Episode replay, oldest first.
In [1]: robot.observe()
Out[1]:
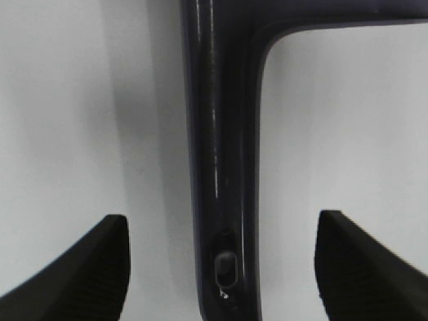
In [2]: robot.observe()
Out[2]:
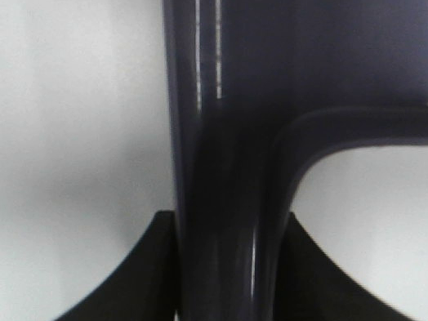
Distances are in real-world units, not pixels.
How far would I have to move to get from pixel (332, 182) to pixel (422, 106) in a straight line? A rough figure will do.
Somewhere around 4 cm.

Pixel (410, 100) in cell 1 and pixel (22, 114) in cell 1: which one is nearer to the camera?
Pixel (22, 114) in cell 1 is closer to the camera.

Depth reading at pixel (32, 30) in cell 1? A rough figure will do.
The depth is 17 cm.

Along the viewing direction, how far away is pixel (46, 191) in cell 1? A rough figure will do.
Approximately 19 cm.

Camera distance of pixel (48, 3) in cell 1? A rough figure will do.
It's about 17 cm away.

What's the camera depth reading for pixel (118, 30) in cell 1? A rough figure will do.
I'd estimate 17 cm.

